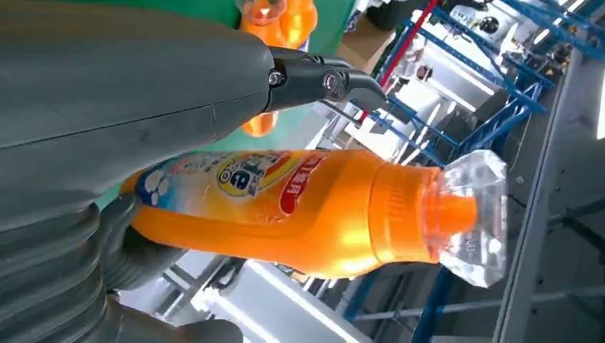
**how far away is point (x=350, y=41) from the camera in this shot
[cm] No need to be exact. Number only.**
97

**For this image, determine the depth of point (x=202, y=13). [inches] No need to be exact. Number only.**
14

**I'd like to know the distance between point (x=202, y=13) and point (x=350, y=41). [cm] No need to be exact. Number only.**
70

